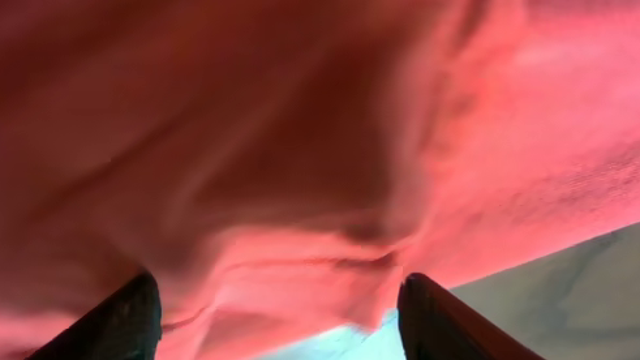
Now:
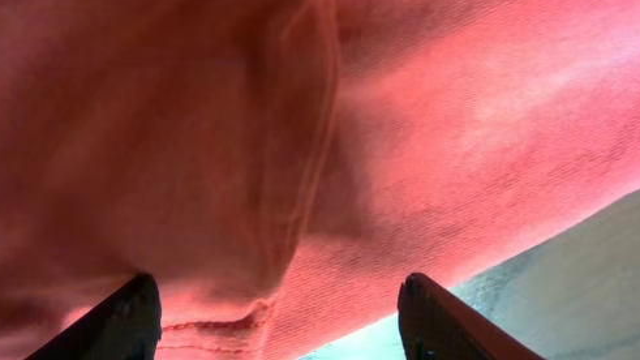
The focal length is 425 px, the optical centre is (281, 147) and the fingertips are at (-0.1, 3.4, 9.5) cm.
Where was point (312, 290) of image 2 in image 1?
[439, 240]
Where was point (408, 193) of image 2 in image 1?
[533, 160]
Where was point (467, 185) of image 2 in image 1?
[588, 159]
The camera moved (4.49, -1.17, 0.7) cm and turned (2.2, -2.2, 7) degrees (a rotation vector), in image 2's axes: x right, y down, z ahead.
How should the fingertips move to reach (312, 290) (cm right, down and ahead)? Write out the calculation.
Same point in image 1: (439, 240)
Lens distortion: small
Corrected for the turn = (439, 240) rotated by (-2.2, 2.2, -7) degrees = (471, 237)
Parallax in x = 471 - 312 = 159 px
Pixels from centre = 471 - 281 = 190 px
Depth = (focal length * move right - pixels from centre * move ahead) / parallax = (425 * 4.49 - 190 * 0.7) / 159 = (1908.25 - 133) / 159 = 1775.25 / 159 = 11.2 cm
Right of the camera = (x - centre x) * depth / focal length = (312 - 281) * 11.2 / 425 = 0.8 cm
Down from the camera = (y - centre y) * depth / focal length = (290 - 147) * 11.2 / 425 = 3.8 cm
Offset = (right, down, depth) - fingertips = (0.8, 3.8, 11.2) - (-0.1, 3.4, 9.5) = (0.9, 0.4, 1.7) cm
If I closed now, would that point be between the fingertips? maybe
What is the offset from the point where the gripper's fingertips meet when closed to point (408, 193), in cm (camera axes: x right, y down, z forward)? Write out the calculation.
Same point in image 1: (533, 160)
Lens distortion: small
Corrected for the turn = (533, 160) rotated by (-2.2, 2.2, -7) degrees = (556, 144)
Parallax in x = 556 - 408 = 148 px
Pixels from centre = 556 - 281 = 275 px
Depth = (focal length * move right - pixels from centre * move ahead) / parallax = (425 * 4.49 - 275 * 0.7) / 148 = (1908.25 - 192.5) / 148 = 1715.75 / 148 = 11.6 cm
Right of the camera = (x - centre x) * depth / focal length = (408 - 281) * 11.6 / 425 = 3.5 cm
Down from the camera = (y - centre y) * depth / focal length = (193 - 147) * 11.6 / 425 = 1.3 cm
Offset = (right, down, depth) - fingertips = (3.5, 1.3, 11.6) - (-0.1, 3.4, 9.5) = (3.6, -2.1, 2.1) cm
If I closed now, would that point be between the fingertips? no
